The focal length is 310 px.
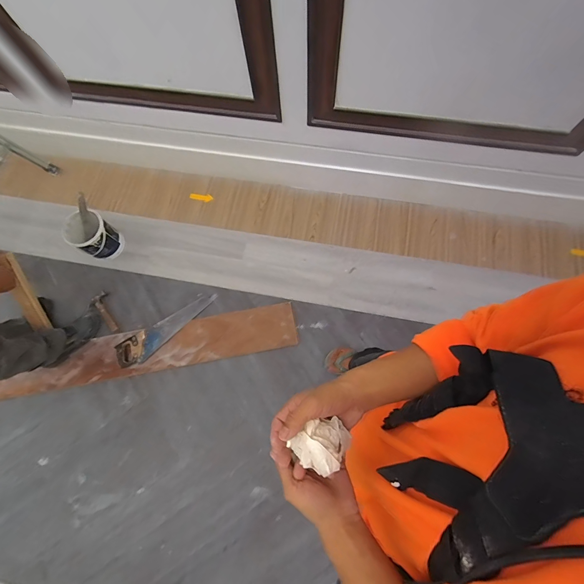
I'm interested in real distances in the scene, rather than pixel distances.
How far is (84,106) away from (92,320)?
92.0 centimetres

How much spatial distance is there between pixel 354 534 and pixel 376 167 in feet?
4.215

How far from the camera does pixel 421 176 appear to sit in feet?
4.244

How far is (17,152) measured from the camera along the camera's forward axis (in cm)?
150.7

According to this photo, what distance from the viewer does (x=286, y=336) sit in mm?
1422

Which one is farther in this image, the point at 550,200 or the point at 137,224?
the point at 137,224

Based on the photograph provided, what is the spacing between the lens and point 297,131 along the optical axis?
1.220 metres

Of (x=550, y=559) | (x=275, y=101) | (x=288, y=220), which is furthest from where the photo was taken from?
(x=288, y=220)

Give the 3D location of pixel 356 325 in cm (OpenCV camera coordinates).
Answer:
(29.0, 15.2, 136.4)

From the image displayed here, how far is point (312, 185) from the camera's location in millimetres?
1515

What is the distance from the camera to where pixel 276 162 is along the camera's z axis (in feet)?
4.640

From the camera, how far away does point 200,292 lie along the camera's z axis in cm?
141.1

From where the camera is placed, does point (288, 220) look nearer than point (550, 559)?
No

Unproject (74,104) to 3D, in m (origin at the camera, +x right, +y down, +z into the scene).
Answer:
(-0.924, -0.793, 1.295)

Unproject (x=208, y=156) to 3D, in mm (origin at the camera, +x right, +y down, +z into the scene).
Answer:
(-404, -655, 1474)

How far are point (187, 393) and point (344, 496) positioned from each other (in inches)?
41.11

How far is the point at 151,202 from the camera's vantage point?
59.80 inches

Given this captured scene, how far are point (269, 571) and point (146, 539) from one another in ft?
1.587

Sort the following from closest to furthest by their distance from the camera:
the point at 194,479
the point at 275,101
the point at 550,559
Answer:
the point at 550,559, the point at 275,101, the point at 194,479

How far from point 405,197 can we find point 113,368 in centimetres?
153.3

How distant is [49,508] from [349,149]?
6.089 ft

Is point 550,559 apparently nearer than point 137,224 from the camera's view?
Yes

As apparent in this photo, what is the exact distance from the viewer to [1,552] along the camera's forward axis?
45.22 inches
